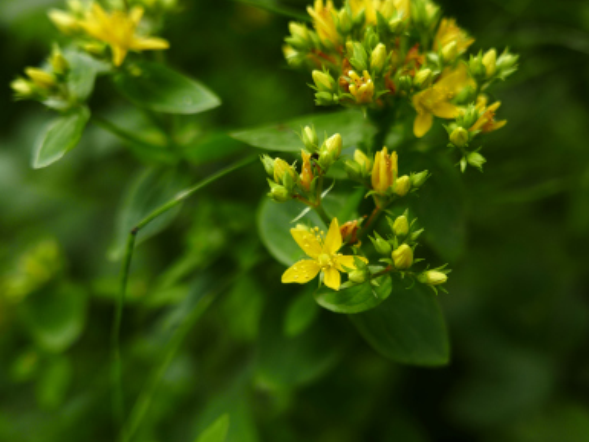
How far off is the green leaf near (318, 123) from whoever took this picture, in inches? Close to 9.5 in.
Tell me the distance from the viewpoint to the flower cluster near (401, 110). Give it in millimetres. That's 234 mm.
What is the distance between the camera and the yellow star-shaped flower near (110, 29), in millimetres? 246 mm from the camera.
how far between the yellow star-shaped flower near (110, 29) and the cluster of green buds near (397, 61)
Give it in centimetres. Just about 7.7 cm.
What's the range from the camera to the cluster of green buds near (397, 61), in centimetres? Depth: 22.7 cm.
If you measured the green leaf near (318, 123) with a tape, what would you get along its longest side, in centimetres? 3.6 cm or so.
